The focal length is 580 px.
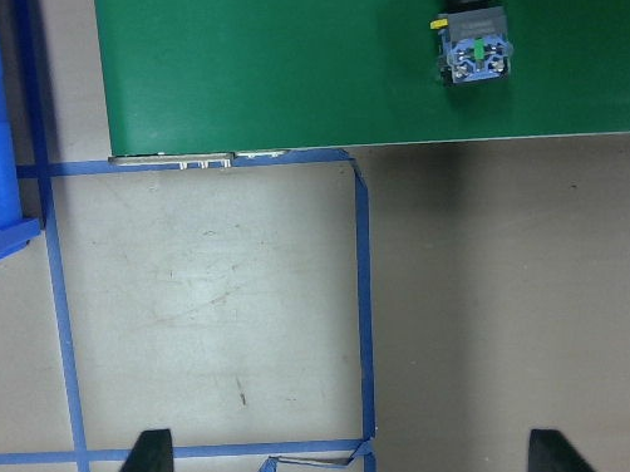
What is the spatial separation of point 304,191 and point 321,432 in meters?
0.201

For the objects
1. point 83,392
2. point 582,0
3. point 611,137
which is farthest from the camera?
point 83,392

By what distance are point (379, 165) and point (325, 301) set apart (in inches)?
4.53

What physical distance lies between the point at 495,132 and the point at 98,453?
40.2cm

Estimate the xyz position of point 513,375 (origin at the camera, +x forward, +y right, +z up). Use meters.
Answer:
(0.473, 0.161, -0.113)

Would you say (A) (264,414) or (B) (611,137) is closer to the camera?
(B) (611,137)

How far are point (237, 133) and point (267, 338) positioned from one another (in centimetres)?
17.9

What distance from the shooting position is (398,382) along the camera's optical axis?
47.4 centimetres

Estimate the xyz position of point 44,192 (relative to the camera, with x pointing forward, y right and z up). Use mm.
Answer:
(441, -206, 33)

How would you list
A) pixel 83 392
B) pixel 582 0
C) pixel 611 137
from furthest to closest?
pixel 83 392
pixel 611 137
pixel 582 0

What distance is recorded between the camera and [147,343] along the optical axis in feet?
1.530

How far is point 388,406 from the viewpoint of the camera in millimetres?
478

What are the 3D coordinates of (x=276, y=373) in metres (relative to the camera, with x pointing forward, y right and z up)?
(0.472, -0.031, -0.111)

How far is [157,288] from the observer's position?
45.7cm

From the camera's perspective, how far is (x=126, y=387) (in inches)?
18.66

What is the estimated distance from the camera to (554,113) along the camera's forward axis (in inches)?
14.19

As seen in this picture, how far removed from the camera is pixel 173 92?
1.177 feet

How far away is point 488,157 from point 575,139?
65 millimetres

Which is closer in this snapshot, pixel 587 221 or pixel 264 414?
pixel 587 221

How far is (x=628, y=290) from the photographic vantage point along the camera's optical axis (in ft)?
1.506

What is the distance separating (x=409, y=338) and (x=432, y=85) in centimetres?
20.5

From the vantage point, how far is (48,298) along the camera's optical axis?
45.8cm

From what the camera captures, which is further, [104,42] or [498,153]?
[498,153]
